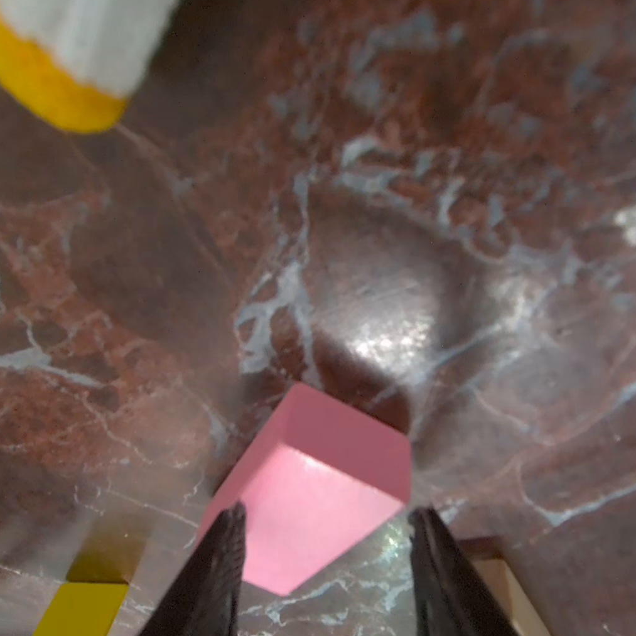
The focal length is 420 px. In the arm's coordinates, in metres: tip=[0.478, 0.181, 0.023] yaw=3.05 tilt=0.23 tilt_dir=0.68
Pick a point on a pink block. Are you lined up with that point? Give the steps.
Pink block: pixel (319, 477)
Going straight down, the gripper lands at: (329, 524)
Offset right in the picture ≈ -0.002 m
Offset up in the picture ≈ 0.021 m
Picture right, in the arm's axes = (cos(yaw), sin(yaw)) = (cos(3.05), sin(3.05)) = (-0.996, 0.091)
Picture up, in the arm's axes = (-sin(yaw), cos(yaw)) = (-0.091, -0.996)
Move = offset right × picture right + offset up × picture up = -0.002 × (-0.996, 0.091) + 0.021 × (-0.091, -0.996) = (0.000, -0.021) m
Goal = tip + move = (0.478, 0.181) + (0.000, -0.021) = (0.478, 0.160) m
Distance to move = √(0.000² + (-0.021)²) = 0.021 m
Lined up (within 0.02 m)? 0.021 ≥ 0.02, so no
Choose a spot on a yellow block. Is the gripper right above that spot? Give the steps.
Yellow block: pixel (72, 631)
Going straight down, the gripper lands at: (329, 524)
Offset right in the picture ≈ -0.099 m
Offset up in the picture ≈ -0.102 m
Picture right, in the arm's axes = (cos(yaw), sin(yaw)) = (cos(3.05), sin(3.05)) = (-0.996, 0.091)
Picture up, in the arm's axes = (-sin(yaw), cos(yaw)) = (-0.091, -0.996)
Move = offset right × picture right + offset up × picture up = -0.099 × (-0.996, 0.091) + (-0.102) × (-0.091, -0.996) = (0.108, 0.093) m
Goal = tip + move = (0.478, 0.181) + (0.108, 0.093) = (0.586, 0.274) m
Distance to move = √(0.108² + 0.093²) = 0.143 m
Lined up (within 0.02 m)? 0.143 ≥ 0.02, so no
